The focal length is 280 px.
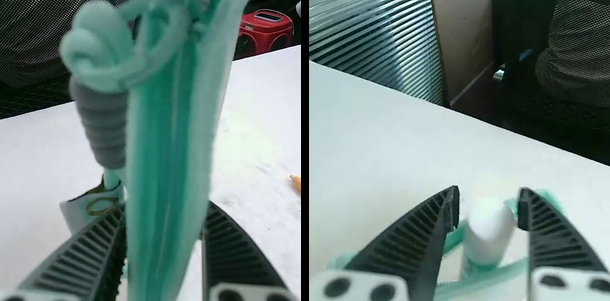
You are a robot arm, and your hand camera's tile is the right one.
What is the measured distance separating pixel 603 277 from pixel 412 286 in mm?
53

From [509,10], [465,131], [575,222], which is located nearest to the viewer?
[575,222]

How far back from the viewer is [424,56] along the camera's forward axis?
3.672 feet

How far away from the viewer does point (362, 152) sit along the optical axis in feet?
1.465

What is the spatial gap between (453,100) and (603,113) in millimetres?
761

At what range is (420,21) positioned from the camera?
1.044m

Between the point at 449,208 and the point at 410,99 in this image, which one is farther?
the point at 410,99

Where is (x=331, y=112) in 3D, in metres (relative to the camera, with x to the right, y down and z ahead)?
(-0.221, -0.066, 0.508)

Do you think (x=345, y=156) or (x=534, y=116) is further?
(x=534, y=116)

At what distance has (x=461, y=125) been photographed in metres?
0.485

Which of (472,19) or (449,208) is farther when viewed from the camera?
(472,19)

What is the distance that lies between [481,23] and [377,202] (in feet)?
3.544

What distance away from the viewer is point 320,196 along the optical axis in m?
0.393

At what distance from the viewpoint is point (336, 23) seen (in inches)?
30.36

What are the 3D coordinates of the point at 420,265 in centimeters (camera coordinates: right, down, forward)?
(-1.2, 3.5, 8.7)

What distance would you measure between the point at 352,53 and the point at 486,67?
758mm

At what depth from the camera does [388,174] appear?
418 millimetres

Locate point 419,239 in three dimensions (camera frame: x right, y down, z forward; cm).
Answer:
(-1.3, 3.0, 9.7)

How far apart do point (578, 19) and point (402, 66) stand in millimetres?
626

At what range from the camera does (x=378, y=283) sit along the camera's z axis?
76 millimetres

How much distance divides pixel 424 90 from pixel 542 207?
111.9 cm

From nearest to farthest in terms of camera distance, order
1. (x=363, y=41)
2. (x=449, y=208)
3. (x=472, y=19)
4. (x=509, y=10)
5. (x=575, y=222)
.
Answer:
(x=449, y=208) < (x=575, y=222) < (x=509, y=10) < (x=363, y=41) < (x=472, y=19)

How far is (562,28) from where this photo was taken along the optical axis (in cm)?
66.3
